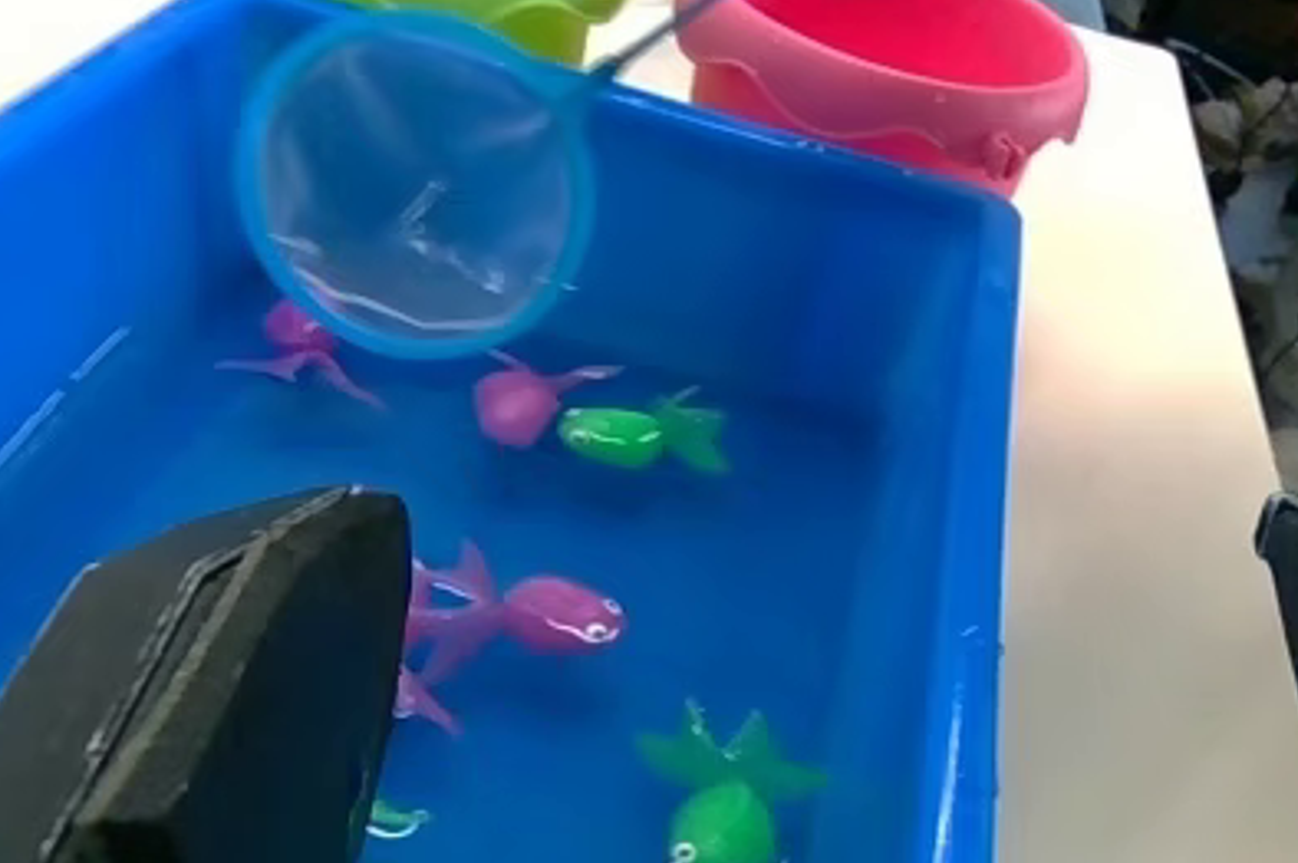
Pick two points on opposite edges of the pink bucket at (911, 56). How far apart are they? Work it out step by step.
True size ≈ 8.8 cm
Edges: (724, 1), (1081, 107)
Size in pixels = √((1081 − 724)² + (107 − 1)²) = 372 px
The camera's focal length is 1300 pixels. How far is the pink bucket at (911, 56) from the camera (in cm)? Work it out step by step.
Distance = focal length × true size / size in pixels = 1300 × 8.8 / 372 = 30.8 cm
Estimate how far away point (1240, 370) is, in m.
0.434
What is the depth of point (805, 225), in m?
0.286
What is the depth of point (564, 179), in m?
0.276
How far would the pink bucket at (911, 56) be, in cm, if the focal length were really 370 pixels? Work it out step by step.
Distance = focal length × true size / size in pixels = 370 × 8.8 / 372 = 8.8 cm
